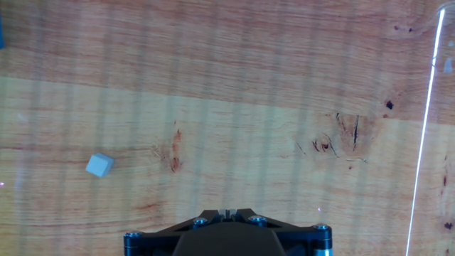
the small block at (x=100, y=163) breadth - 0.025 m
